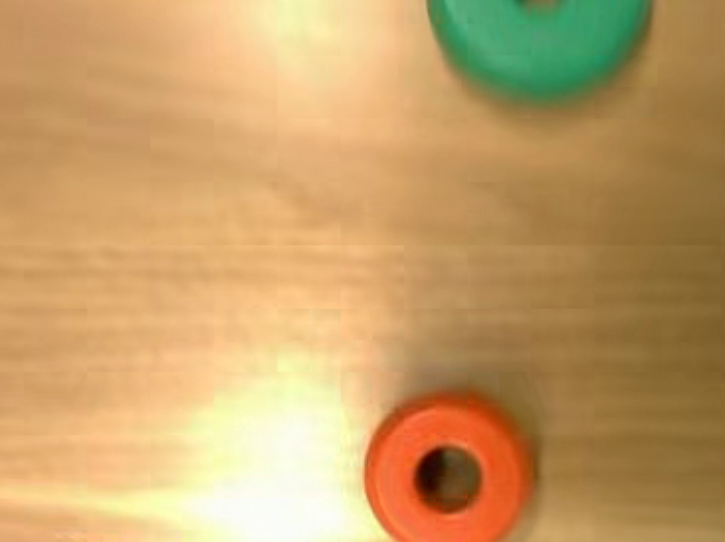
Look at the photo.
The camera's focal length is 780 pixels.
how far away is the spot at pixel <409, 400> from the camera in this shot I'd say 21.2 cm.
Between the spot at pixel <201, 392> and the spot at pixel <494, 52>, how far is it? Looks like 12.0 cm.
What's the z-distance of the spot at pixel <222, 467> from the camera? It's about 21.8 cm away.
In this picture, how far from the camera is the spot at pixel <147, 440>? Maybe 22.1 cm.
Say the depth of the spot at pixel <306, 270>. Close to 21.9 cm.
